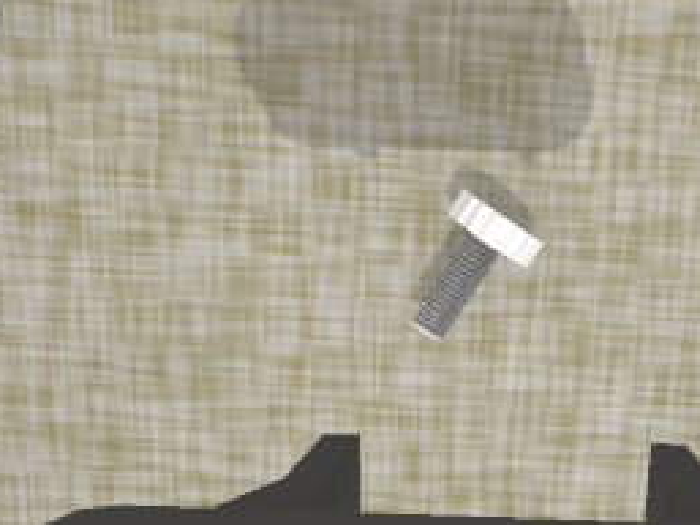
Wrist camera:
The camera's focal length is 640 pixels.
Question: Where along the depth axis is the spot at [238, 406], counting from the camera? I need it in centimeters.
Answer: 37.1 cm

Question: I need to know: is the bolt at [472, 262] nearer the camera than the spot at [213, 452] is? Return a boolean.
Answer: true

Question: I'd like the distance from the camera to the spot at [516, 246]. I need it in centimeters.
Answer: 28.4 cm

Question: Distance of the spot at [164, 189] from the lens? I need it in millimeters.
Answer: 366 mm

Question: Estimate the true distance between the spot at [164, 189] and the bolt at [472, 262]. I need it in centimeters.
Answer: 16.6 cm

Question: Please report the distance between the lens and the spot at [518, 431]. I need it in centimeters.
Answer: 33.8 cm

